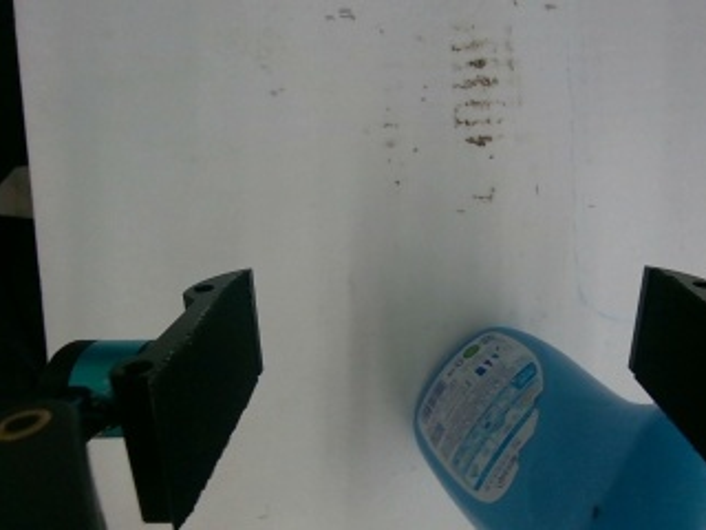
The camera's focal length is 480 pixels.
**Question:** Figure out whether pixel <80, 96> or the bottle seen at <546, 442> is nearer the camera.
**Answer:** bottle seen at <546, 442>

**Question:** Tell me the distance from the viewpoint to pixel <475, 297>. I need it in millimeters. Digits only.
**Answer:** 286

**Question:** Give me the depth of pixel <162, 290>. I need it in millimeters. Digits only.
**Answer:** 261

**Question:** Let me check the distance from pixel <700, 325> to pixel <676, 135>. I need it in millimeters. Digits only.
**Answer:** 283

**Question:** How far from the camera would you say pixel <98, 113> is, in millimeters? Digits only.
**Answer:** 252

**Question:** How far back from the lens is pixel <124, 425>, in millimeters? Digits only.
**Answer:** 68

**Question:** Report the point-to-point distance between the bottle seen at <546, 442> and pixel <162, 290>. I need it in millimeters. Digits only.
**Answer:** 200

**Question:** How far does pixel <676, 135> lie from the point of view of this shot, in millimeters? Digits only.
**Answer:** 297

